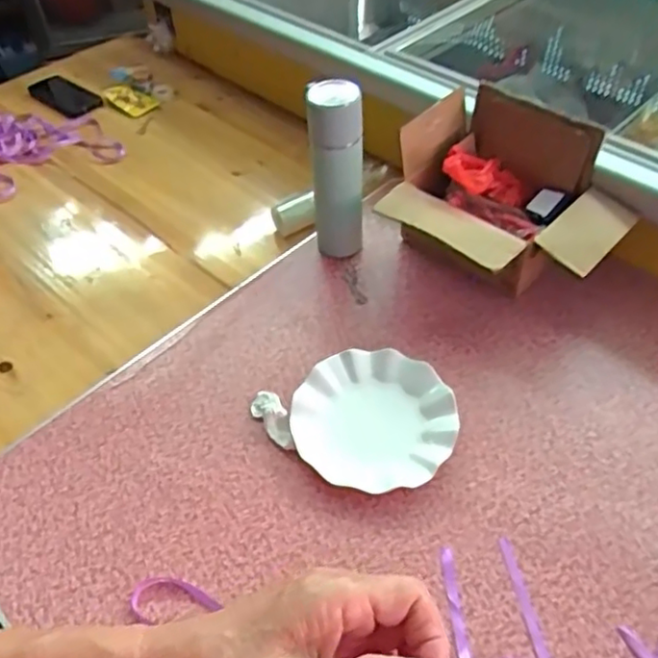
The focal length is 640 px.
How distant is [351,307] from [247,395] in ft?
0.613

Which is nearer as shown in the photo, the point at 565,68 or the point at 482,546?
the point at 482,546

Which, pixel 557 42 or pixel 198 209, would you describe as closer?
pixel 198 209

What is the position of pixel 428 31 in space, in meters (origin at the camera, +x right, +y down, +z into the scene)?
(0.162, -0.485, 1.044)

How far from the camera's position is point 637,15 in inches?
73.35

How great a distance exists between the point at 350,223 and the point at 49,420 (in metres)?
0.458

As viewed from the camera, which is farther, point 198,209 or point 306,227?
point 198,209

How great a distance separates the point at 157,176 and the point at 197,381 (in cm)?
50.4

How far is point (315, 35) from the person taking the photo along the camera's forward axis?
1068 millimetres

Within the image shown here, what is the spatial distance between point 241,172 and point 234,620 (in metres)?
0.928

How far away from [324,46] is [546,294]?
0.567 metres

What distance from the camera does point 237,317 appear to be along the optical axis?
85.2 centimetres

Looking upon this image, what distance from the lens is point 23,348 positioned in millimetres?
871

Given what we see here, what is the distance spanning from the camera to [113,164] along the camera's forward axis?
114.3 cm

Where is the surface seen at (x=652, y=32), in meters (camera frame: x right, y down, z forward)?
(0.954, -0.875, 1.886)

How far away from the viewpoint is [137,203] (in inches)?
43.99

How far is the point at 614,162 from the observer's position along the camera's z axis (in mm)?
806

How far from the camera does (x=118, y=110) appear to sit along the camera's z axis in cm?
123.8

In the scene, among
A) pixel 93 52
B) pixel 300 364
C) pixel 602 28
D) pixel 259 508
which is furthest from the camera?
pixel 602 28

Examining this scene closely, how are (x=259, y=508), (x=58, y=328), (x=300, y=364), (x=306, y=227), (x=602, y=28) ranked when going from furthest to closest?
(x=602, y=28) → (x=306, y=227) → (x=58, y=328) → (x=300, y=364) → (x=259, y=508)

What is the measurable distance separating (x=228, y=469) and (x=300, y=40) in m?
0.767

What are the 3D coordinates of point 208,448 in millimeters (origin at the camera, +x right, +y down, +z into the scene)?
(-137, 136, 728)

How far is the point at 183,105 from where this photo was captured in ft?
4.033
